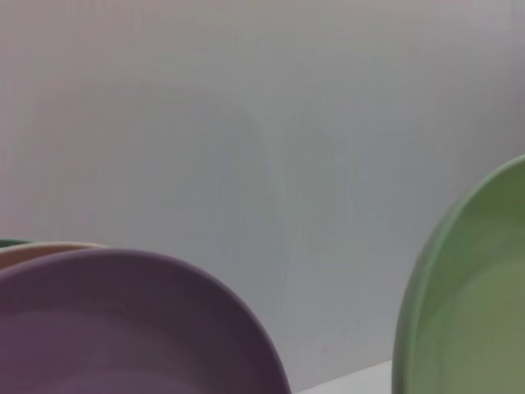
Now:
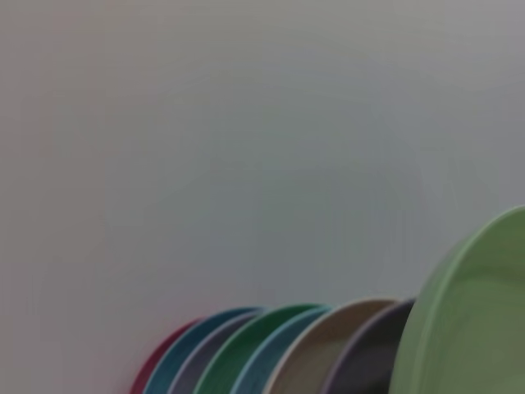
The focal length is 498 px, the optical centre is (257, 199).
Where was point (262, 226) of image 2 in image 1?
[30, 142]
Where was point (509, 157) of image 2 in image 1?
[352, 122]
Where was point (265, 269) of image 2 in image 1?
[24, 196]
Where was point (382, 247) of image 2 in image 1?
[189, 194]
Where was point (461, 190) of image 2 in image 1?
[293, 147]
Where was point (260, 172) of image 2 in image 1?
[38, 73]
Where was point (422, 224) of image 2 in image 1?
[241, 176]
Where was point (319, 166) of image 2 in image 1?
[125, 83]
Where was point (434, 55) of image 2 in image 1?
out of view
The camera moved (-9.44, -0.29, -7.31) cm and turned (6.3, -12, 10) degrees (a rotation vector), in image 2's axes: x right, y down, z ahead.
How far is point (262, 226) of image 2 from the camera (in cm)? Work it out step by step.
Match in image 1: (30, 142)
Lens distortion: small
Without the rotation = (30, 142) rotated by (-6.3, 12, -10) degrees = (145, 228)
Shift in x = 145 − 262 = -117 px
Pixels from centre = 145 − 257 = -112 px
Depth = (focal length × move right − pixels from centre × move ahead) / shift = (498 × (-9.44) − (-112) × (-7.31)) / (-117) = (-4701.12 − 818.72) / (-117) = -5519.84 / (-117) = 47.2 cm
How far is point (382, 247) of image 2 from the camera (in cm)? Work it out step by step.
Match in image 1: (189, 194)
Lens distortion: small
Without the rotation = (189, 194) rotated by (-6.3, 12, -10) degrees = (298, 251)
Shift in x = 298 − 382 = -84 px
Pixels from centre = 298 − 257 = 41 px
Depth = (focal length × move right − pixels from centre × move ahead) / shift = (498 × (-9.44) − 41 × (-7.31)) / (-84) = (-4701.12 − (-299.71)) / (-84) = -4401.41 / (-84) = 52.4 cm
